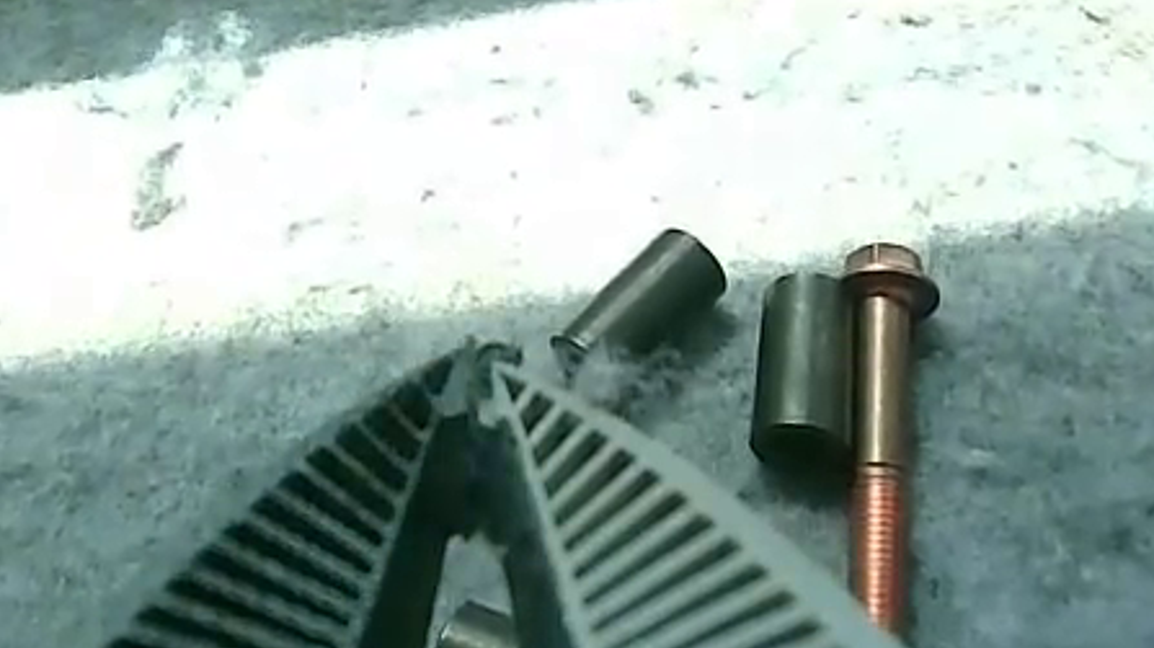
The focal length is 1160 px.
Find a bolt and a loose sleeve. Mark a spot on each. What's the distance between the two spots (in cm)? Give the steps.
Bolt: pixel (881, 429), depth ≈ 20.8 cm
Loose sleeve: pixel (644, 295), depth ≈ 22.6 cm
Offset across the image ≈ 4.6 cm
Depth offset = 22.6 − 20.8 = 1.8 cm
Straight-line distance = √(offset across the image² + depth offset²) = √(4.6² + 1.8²) = 4.9 cm
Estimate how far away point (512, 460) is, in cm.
11.2
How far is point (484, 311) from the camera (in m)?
0.247
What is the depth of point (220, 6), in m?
0.329
